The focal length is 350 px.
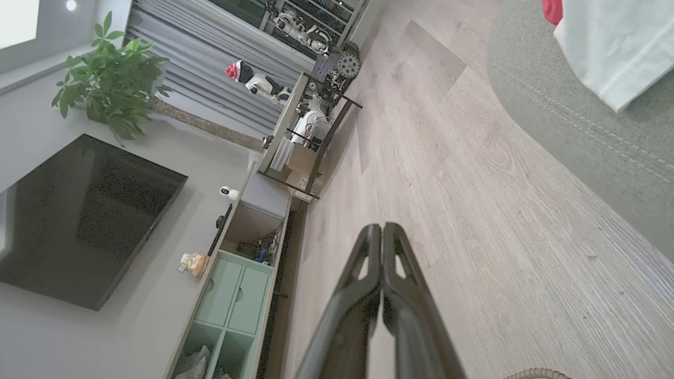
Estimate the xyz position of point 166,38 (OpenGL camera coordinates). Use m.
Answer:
(-1.679, 1.494, -3.623)

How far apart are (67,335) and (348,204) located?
1.389 metres

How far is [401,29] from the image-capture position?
2.263 meters

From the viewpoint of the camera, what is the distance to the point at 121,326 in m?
1.835

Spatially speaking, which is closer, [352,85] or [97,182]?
[97,182]

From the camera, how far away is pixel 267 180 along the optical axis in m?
2.623

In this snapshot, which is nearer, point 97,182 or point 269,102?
point 97,182

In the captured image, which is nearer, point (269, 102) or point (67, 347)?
point (67, 347)

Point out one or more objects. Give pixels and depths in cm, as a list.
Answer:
- plant [110,83]: 292.7 cm
- low cabinet [226,298]: 184.7 cm
- shelf rack [310,122]: 313.5 cm
- TV [51,220]: 201.3 cm

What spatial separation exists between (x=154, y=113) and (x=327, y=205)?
6.339 feet

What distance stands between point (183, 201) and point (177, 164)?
40.7cm

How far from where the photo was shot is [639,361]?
409mm

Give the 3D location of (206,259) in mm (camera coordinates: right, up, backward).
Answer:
(-779, -423, -2250)

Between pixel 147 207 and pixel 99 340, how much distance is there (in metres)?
0.836

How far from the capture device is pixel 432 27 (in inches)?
66.90

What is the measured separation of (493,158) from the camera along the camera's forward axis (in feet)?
2.772

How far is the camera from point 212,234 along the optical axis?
97.81 inches

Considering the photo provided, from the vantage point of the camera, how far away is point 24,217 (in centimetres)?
197.1
